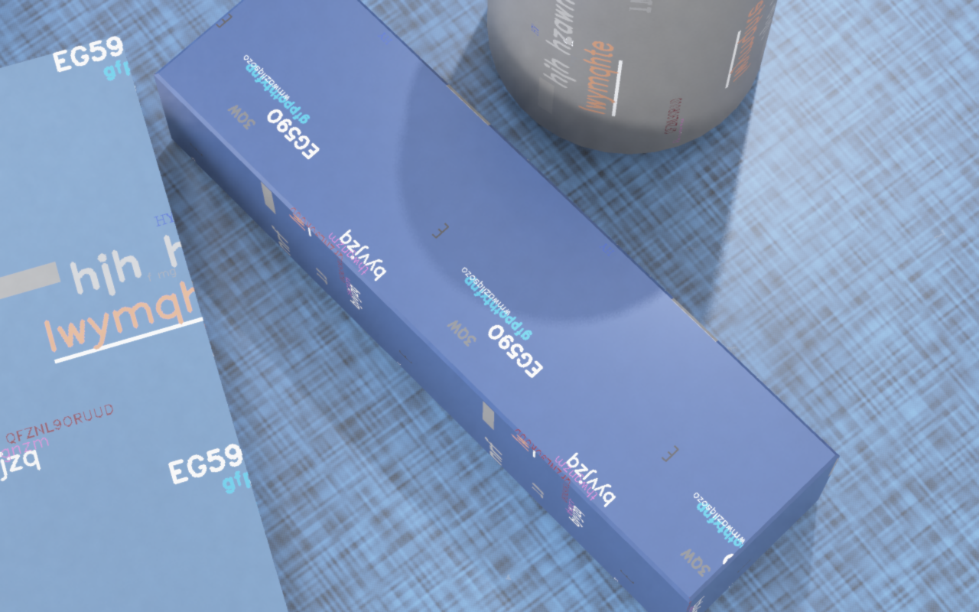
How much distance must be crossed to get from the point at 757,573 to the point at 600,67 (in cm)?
12.2

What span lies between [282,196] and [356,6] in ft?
0.164

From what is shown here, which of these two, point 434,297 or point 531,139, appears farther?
point 531,139

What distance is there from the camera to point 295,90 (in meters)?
0.583

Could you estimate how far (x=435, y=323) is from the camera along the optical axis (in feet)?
1.851

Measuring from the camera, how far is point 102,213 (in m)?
0.585

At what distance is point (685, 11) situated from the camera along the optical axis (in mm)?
542

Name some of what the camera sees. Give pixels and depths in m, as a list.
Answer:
- box (496, 295): 0.567 m

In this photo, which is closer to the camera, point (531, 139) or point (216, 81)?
point (216, 81)

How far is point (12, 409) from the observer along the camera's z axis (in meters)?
0.569

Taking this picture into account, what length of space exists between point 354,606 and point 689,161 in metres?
0.136

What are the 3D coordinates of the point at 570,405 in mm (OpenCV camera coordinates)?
(18, 22, 558)

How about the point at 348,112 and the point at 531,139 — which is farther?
the point at 531,139

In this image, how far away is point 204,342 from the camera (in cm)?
57.5

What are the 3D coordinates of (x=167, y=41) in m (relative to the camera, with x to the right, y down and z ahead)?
(-0.080, -0.065, 0.629)

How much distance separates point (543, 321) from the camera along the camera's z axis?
56.5 cm

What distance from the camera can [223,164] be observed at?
0.594 metres

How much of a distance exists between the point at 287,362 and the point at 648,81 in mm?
109
